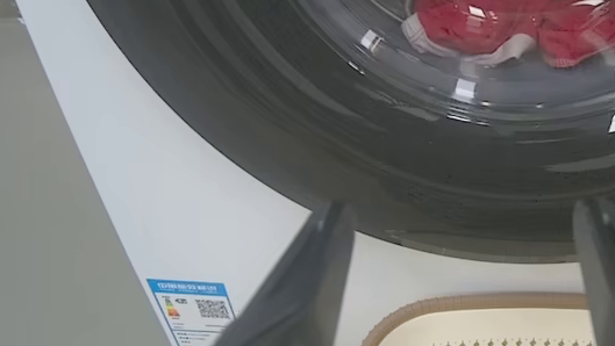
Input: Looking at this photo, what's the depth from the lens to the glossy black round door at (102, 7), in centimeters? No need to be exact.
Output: 34 cm
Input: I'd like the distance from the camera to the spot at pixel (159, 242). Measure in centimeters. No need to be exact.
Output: 51 cm
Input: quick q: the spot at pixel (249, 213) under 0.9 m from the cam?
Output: Yes
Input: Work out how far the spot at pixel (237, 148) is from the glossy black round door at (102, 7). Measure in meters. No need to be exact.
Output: 0.11 m
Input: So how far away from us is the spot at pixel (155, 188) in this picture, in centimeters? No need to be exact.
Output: 47 cm
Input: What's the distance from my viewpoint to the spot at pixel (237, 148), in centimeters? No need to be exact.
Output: 39 cm
